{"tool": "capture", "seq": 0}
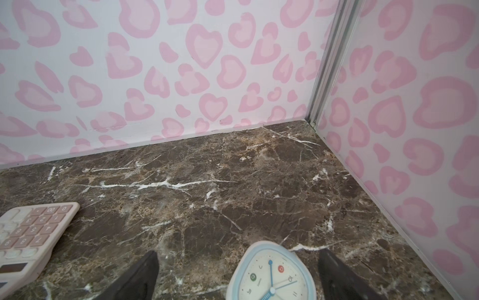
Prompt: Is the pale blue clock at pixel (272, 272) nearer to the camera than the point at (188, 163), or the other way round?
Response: pale blue clock at pixel (272, 272)

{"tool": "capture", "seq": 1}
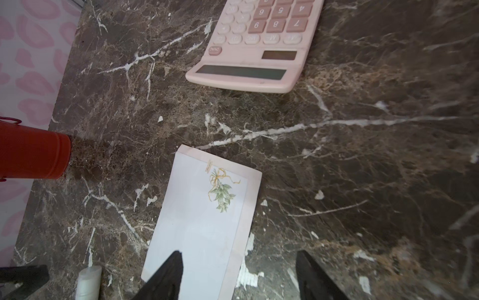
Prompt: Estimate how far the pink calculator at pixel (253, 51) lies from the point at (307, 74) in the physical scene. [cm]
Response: 6.0

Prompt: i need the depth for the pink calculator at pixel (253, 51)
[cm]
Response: 17.6

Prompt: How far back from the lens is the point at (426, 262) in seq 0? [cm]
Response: 25.0

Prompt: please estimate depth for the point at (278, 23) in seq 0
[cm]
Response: 35.1

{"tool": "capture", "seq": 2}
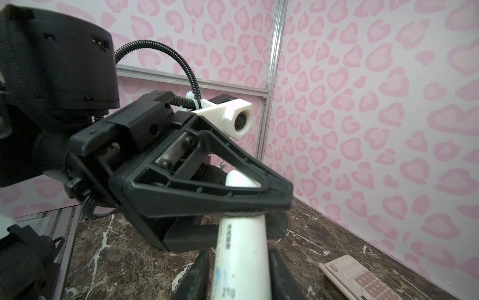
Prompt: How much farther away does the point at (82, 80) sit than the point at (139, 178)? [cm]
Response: 4.0

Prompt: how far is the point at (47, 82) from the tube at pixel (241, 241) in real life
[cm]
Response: 15.6

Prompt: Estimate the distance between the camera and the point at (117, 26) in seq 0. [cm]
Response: 29.8

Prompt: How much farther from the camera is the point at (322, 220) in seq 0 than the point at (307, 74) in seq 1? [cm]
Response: 11.1

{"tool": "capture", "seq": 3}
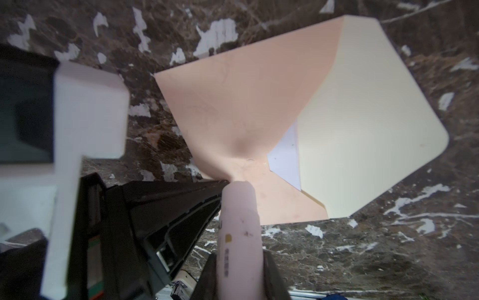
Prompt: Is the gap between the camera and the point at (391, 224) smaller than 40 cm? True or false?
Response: true

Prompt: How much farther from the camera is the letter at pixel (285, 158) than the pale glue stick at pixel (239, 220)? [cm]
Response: 4.7

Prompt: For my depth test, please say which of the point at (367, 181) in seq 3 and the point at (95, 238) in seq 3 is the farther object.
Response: point at (367, 181) in seq 3

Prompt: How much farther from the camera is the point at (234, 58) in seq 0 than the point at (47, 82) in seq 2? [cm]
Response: 26.2

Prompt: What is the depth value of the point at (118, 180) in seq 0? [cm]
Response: 34.8

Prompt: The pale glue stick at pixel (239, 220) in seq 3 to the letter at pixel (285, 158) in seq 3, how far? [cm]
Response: 6.7

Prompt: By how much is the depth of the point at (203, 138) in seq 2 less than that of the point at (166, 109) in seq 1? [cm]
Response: 13.8

